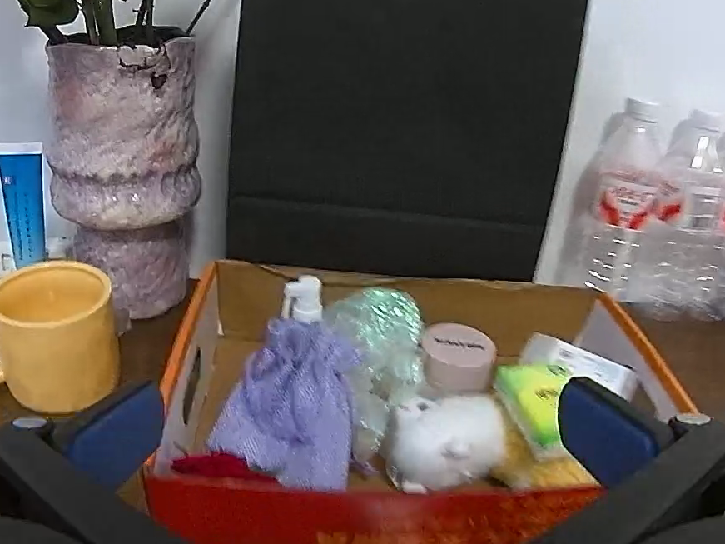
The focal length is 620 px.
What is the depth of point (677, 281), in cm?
59.3
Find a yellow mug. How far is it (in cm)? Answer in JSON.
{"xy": [52, 338], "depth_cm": 36.9}
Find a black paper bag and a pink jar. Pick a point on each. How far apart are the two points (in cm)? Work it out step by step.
Black paper bag: pixel (400, 105), depth: about 44.3 cm
Pink jar: pixel (454, 351), depth: about 43.3 cm
Offset across the image: about 18.0 cm
Depth offset = 44.3 - 43.3 = 1.0 cm
Total distance = sqrt(offset across the image^2 + depth offset^2) = sqrt(18.0^2 + 1.0^2) = 18.0 cm
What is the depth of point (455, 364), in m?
0.419
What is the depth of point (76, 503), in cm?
6.9
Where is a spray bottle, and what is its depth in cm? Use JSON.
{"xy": [302, 301], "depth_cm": 40.9}
